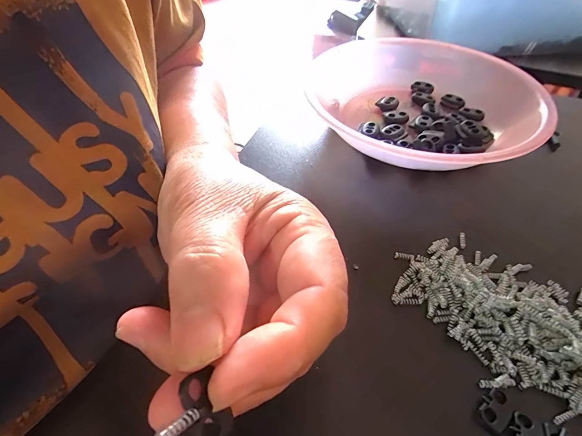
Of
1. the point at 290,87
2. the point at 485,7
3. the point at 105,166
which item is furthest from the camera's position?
the point at 290,87

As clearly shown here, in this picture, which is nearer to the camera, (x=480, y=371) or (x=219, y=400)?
(x=219, y=400)

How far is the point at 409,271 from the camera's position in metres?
0.198

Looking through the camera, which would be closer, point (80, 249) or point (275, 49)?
point (80, 249)

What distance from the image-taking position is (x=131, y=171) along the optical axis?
0.163 metres

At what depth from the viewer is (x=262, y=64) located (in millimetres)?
1725

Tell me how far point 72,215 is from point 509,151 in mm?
251

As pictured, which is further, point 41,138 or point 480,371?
point 480,371

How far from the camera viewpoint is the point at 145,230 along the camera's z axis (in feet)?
0.552

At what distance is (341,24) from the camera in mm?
1350

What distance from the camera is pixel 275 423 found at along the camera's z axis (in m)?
0.149

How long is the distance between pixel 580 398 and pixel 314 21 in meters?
1.619

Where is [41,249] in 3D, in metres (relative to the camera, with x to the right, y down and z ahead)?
(-0.099, 0.012, 0.134)

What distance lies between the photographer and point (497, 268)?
0.652ft

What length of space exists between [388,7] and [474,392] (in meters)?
0.533

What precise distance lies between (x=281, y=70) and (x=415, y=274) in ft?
5.335

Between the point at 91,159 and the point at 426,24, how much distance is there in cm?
40.0

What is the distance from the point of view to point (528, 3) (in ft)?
1.191

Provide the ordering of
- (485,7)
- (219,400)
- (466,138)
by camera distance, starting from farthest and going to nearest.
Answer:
(485,7) → (466,138) → (219,400)

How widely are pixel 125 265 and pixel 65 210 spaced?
4.0cm

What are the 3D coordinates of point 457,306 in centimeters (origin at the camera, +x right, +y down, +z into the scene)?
(8.8, 4.7, 18.0)

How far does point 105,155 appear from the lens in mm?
155

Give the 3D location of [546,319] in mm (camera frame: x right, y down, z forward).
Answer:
(128, 51, 170)
